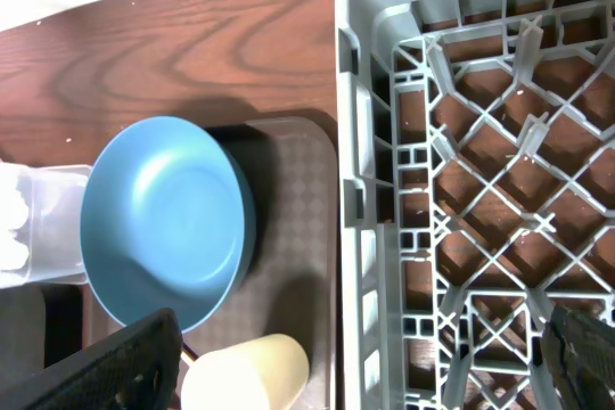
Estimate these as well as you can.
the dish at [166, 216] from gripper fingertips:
36.0 cm.
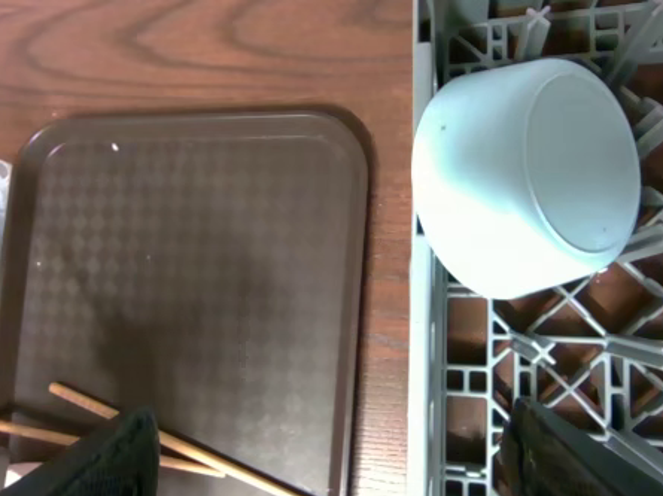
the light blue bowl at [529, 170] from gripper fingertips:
15.4 cm.
